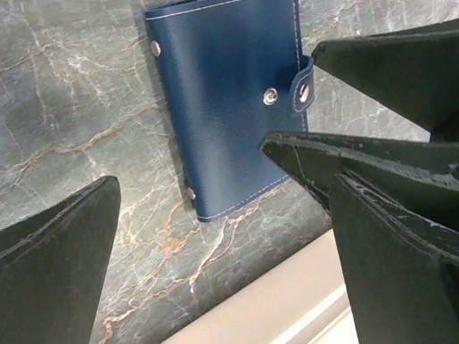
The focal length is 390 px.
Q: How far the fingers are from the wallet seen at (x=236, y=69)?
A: 5.7 centimetres
